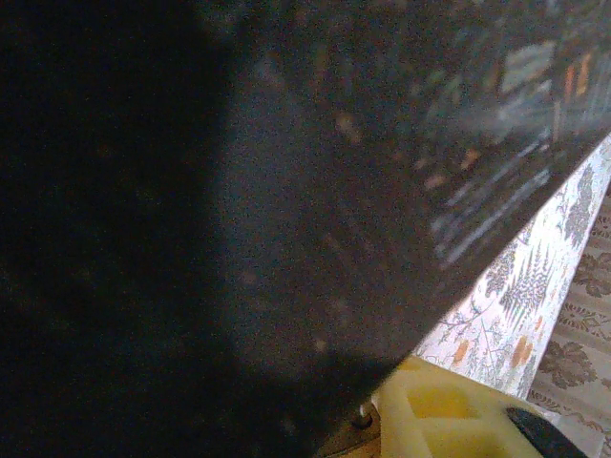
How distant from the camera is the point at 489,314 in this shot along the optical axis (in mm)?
310

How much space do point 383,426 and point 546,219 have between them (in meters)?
0.365

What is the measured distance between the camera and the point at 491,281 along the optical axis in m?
0.291

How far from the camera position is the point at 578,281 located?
1.814 ft

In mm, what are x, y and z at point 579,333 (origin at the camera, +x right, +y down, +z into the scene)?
(392, 151, 533)

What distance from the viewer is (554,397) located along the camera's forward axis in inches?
20.86

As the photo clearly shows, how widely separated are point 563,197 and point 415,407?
393 millimetres

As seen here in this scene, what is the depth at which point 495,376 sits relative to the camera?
0.375 meters

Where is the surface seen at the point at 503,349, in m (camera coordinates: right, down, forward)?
(0.194, 0.120, 0.368)

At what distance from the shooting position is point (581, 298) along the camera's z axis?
544mm

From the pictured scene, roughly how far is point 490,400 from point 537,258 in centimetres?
36.0

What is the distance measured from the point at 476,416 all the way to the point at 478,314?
0.846 ft

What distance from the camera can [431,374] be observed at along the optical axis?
2.90 inches

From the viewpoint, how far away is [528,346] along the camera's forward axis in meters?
0.438

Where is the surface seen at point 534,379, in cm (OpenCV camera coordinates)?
(33.8, 22.5, 55.2)

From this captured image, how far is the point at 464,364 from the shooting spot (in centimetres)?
29.9
